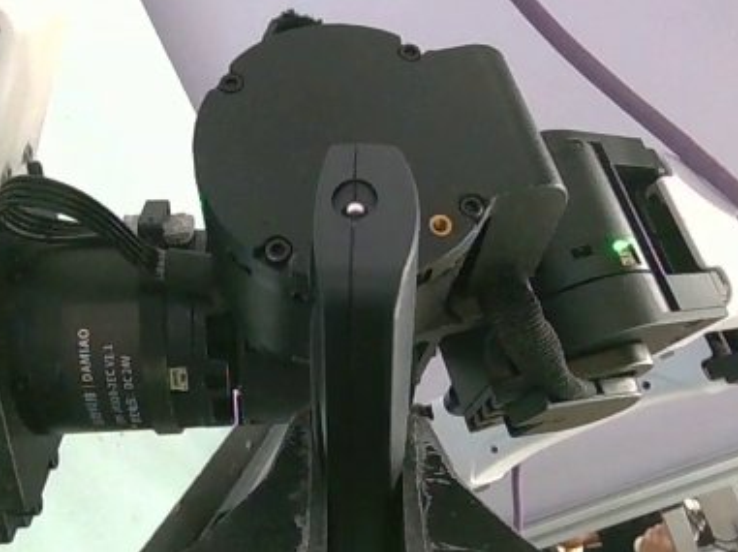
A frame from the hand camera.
what is distance of point (659, 330) to the camera
(in centimetres) Tell me briefly.

Point (659, 330) is at a depth of 21.5 centimeters.

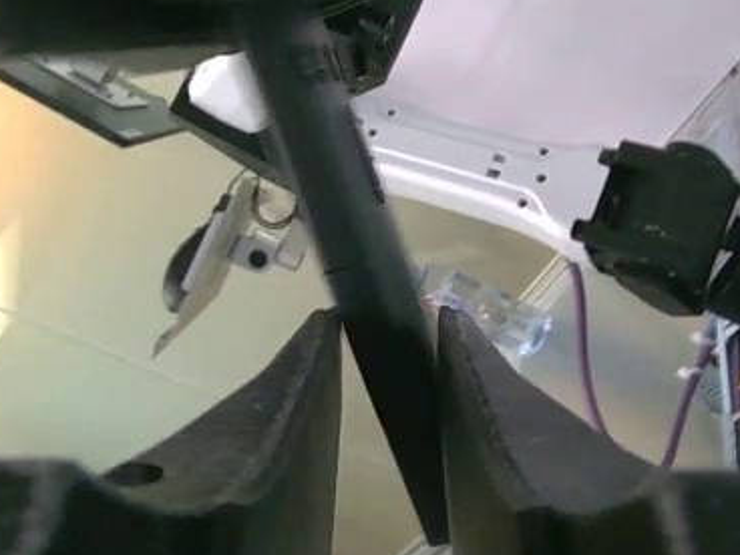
what is distance of point (57, 320) to the camera
(in centimetres) Tell me briefly.

Point (57, 320) is at a depth of 136.9 centimeters.

